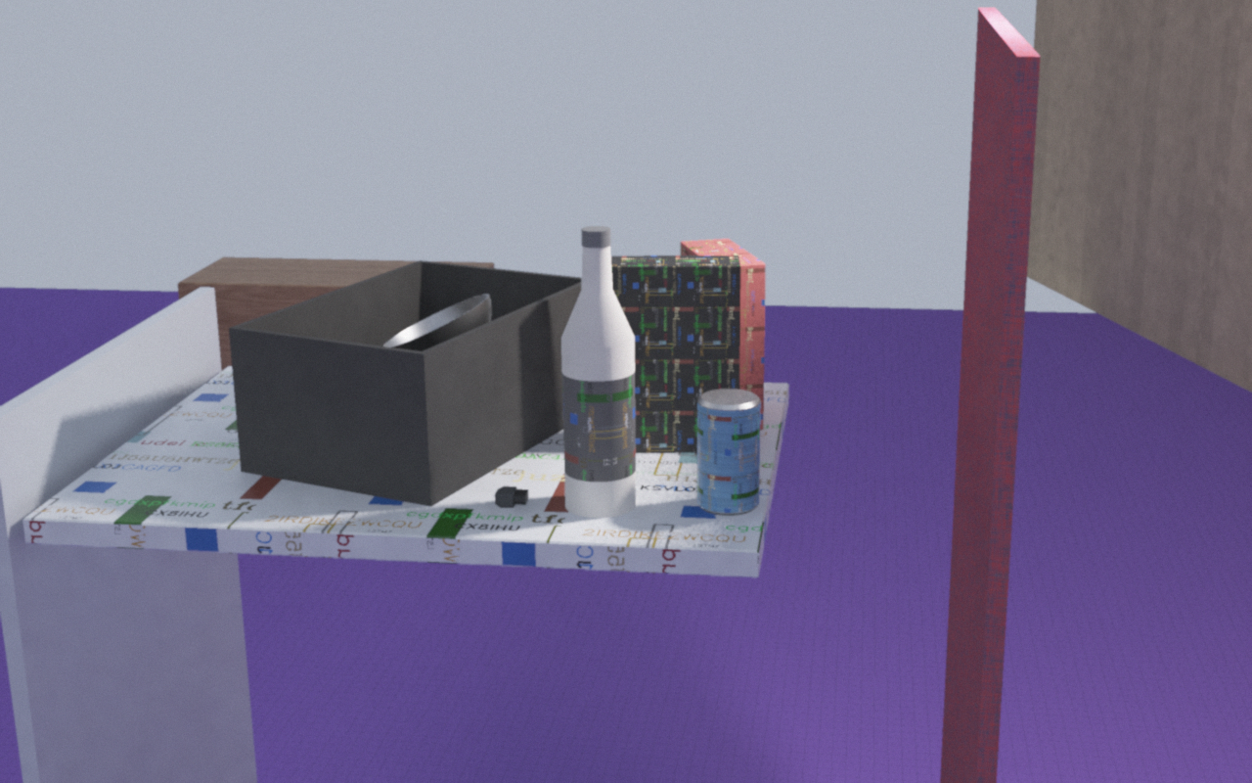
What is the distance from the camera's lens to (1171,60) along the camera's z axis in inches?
223.20

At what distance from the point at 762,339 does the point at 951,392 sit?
3.50m

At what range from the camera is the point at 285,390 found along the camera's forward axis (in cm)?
182.6

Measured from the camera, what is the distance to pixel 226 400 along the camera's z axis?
215.3 cm

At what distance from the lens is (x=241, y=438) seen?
1875 mm

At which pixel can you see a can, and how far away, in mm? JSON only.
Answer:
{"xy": [728, 451], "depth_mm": 1714}

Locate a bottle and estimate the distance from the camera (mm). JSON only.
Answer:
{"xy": [599, 391], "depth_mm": 1697}

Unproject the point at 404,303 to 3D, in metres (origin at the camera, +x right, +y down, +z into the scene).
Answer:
(-0.286, -0.113, 2.128)

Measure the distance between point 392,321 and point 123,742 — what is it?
0.62 meters

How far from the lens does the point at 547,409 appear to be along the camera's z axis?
1979mm

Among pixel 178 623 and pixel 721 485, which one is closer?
pixel 721 485

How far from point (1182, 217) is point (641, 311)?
4264 millimetres

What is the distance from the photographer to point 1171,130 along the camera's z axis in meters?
5.70

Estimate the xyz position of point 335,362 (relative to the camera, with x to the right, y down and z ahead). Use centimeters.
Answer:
(-31.3, -3.1, 178.2)

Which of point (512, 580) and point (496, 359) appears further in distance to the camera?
point (512, 580)

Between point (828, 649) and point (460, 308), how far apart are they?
5.855ft

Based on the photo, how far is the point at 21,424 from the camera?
1.77 metres

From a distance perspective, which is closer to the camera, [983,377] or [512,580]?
[983,377]

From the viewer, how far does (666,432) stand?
6.318 ft
